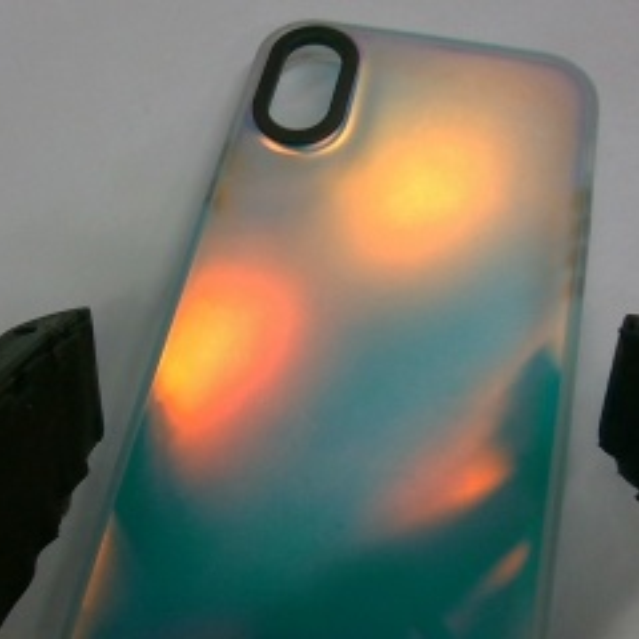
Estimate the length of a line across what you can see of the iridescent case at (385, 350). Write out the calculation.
True span ≈ 6.6 cm
Edge pixels: (175, 327), (569, 372)
Span in pixels = √((569 − 175)² + (372 − 327)²) = 397 px
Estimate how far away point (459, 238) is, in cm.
10.1
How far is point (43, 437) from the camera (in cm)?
7.5
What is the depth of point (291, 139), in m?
0.108
